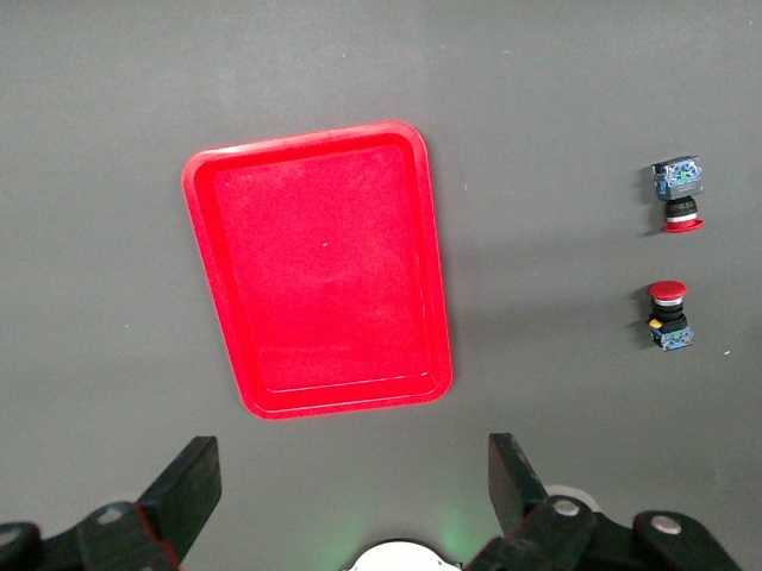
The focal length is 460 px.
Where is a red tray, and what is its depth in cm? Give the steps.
Location: (313, 225)
Edges: (299, 136), (343, 411)
Span in pixels = sqrt((343 - 299)**2 + (411 - 136)**2) = 278 px
Real span ~ 33.3 cm
Distance = focal length * real span / span in pixels = 460 * 33.3 / 278 = 55.1 cm
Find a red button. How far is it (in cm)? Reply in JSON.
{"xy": [670, 290], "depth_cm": 52.9}
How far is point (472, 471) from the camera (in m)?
0.638
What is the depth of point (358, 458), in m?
0.635
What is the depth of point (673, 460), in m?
0.626
